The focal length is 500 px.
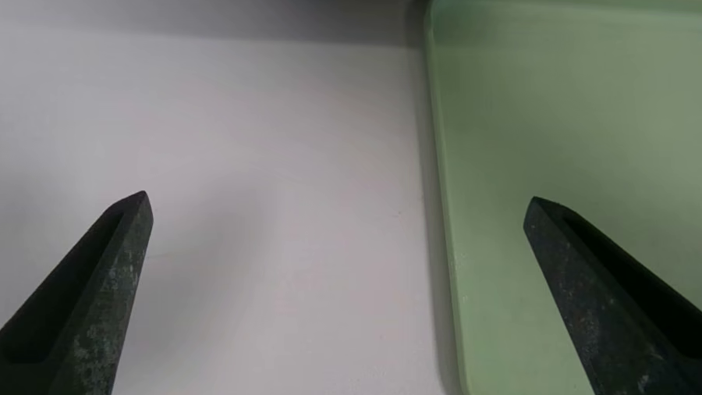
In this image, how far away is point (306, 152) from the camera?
27.5 centimetres

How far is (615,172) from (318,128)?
177mm

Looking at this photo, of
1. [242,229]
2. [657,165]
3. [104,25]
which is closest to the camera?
[242,229]

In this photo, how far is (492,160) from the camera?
0.297 metres

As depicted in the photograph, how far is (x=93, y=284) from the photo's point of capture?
0.083m

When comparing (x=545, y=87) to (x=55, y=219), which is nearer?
(x=55, y=219)

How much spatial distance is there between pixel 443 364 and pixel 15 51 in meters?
0.279

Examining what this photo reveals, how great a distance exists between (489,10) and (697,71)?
14.4 cm

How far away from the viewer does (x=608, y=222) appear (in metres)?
0.301

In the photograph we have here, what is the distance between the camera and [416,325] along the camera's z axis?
10.11 inches

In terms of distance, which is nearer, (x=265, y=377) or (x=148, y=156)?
(x=265, y=377)

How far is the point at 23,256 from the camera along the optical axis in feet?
0.734

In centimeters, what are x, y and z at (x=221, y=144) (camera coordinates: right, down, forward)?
(-6.9, -2.8, 26.5)

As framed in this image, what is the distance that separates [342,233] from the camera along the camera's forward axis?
264 mm

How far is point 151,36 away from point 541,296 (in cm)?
25.7

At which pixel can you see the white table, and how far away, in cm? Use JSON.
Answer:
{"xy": [283, 378], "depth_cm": 23.3}

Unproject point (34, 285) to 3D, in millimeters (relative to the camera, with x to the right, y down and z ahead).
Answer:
(-150, 41, 221)

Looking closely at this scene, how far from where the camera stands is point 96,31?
271 millimetres
